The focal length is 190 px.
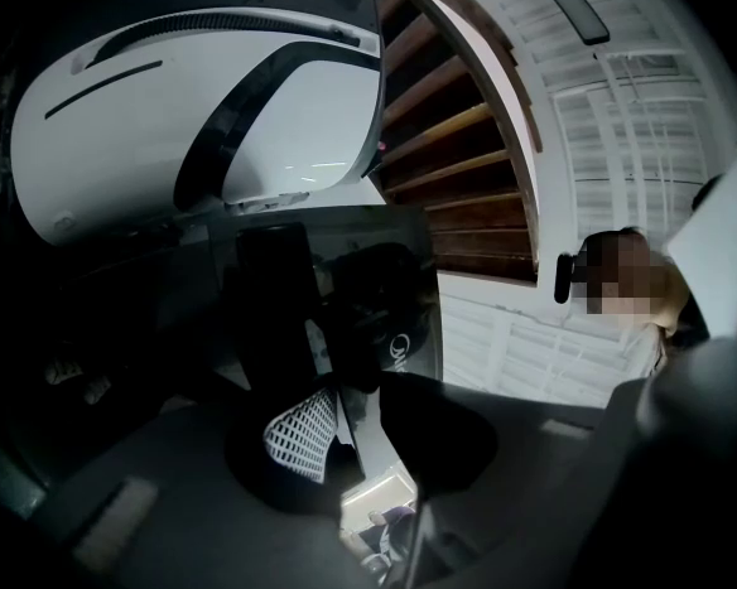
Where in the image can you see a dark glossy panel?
(338, 291)

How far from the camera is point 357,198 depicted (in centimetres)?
171.1

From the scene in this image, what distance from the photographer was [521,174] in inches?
32.45

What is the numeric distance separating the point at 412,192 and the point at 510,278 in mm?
1223

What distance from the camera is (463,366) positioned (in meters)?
2.493

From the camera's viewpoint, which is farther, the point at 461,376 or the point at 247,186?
the point at 461,376

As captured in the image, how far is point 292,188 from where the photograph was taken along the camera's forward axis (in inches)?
16.56

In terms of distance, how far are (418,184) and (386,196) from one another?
1.283 feet

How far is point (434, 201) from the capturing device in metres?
1.488

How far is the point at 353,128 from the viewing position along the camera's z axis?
32.7cm

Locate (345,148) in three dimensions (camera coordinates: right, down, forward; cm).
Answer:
(-5.0, -32.5, 35.5)

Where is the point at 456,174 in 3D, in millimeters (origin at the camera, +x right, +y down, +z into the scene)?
(680, -911, 1239)

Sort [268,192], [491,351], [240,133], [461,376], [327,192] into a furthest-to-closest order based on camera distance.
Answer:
1. [461,376]
2. [491,351]
3. [327,192]
4. [268,192]
5. [240,133]

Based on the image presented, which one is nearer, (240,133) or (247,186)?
(240,133)

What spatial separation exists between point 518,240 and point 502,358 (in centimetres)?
132.8

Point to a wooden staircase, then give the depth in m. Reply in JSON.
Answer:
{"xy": [466, 151], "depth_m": 0.959}

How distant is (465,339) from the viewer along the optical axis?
236.1cm

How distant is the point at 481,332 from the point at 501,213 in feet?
4.789

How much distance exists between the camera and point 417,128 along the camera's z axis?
1016 mm
